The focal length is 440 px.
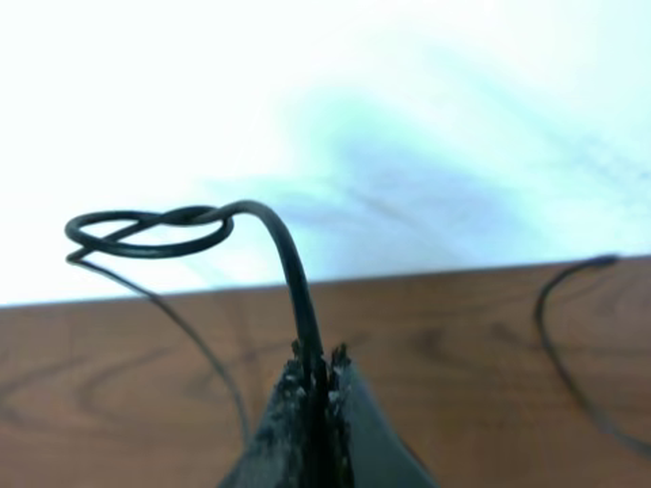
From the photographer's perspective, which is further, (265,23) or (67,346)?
(67,346)

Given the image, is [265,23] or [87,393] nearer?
[265,23]

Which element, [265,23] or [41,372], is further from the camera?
[41,372]

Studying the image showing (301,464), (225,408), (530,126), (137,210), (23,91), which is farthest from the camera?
(225,408)

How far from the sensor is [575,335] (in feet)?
1.493

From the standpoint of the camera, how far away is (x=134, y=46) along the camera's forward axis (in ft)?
0.841

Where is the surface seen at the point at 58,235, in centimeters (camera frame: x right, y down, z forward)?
(-23.9, -0.8, 38.3)

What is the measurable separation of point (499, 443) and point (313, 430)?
1.272ft

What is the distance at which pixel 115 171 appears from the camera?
330 millimetres

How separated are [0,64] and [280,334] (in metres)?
0.319

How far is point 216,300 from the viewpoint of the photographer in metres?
0.475

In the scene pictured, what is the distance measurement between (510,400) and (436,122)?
26.8 cm

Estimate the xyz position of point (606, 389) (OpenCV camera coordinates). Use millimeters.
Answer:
(265, 137, 423)

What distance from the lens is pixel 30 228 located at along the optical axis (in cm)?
37.1

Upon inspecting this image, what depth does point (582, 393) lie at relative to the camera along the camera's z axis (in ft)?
1.380

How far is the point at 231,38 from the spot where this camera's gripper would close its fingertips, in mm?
234

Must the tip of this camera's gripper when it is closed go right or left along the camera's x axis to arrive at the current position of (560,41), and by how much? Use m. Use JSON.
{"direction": "right", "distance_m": 0.154}

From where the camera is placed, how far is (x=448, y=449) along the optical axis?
1.284 ft

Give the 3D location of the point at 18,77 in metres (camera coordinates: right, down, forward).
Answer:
(-0.191, -0.103, 0.262)

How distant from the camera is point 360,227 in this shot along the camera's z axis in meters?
0.415

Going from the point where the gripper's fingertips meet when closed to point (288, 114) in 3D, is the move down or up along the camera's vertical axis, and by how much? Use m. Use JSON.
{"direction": "up", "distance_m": 0.125}

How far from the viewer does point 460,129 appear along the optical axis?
1.094 feet

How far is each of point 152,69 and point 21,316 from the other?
13.77 inches

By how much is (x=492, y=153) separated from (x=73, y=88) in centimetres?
30.7

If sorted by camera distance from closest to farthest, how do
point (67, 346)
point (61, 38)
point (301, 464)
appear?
point (301, 464) → point (61, 38) → point (67, 346)

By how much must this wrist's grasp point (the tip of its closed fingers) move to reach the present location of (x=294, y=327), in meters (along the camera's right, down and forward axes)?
(-0.028, 0.052, 0.362)

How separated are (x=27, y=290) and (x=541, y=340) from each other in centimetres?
53.3
